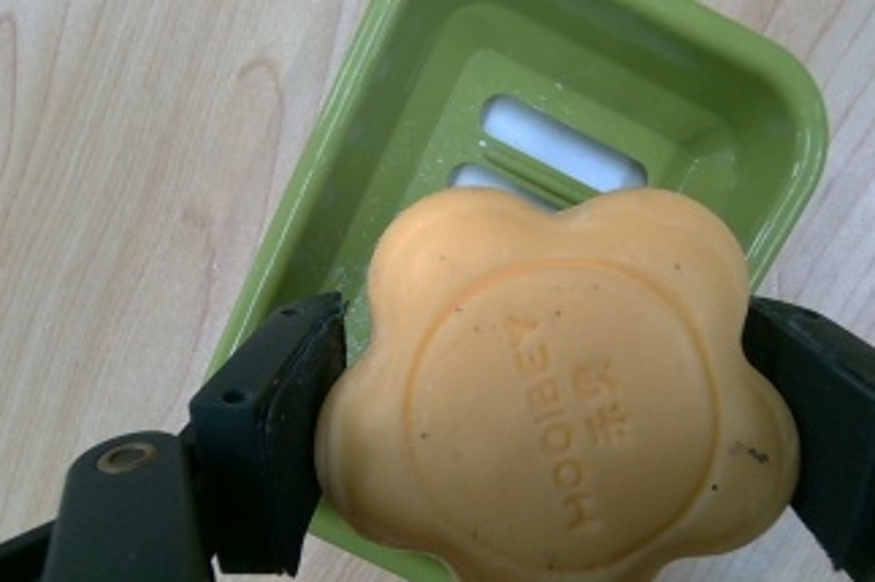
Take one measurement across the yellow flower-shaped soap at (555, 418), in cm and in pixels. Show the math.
Physical size ≈ 5.7 cm
Edges: (323, 418), (789, 418)
Size in pixels = 789 − 323 = 466 px
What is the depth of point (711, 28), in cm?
11.1
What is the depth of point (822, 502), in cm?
7.0
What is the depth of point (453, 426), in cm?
6.4
